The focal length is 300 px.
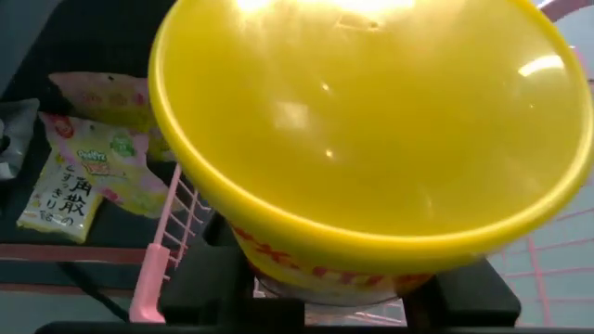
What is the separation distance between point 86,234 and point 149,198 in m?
0.167

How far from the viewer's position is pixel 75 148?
0.424 meters

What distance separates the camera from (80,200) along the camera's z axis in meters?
0.540

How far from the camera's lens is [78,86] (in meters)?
0.437

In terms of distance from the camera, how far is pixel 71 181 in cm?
55.4

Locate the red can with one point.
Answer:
(372, 139)

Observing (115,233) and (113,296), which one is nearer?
(115,233)

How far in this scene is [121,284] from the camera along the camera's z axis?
888 millimetres

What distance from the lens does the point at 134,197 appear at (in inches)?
18.33

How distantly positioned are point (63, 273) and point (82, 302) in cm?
12.2

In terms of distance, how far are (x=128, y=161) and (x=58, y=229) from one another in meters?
0.253

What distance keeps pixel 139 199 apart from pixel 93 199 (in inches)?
5.46

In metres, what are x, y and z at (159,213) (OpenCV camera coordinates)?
(-0.227, 0.078, 0.510)

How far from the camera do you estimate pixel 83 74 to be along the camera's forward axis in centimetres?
42.9

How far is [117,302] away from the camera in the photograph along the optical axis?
91.8 cm

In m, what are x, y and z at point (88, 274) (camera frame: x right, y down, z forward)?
(-0.613, 0.318, 0.902)

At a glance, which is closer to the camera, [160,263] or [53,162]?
[160,263]

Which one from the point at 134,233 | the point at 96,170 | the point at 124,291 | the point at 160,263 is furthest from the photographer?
the point at 124,291
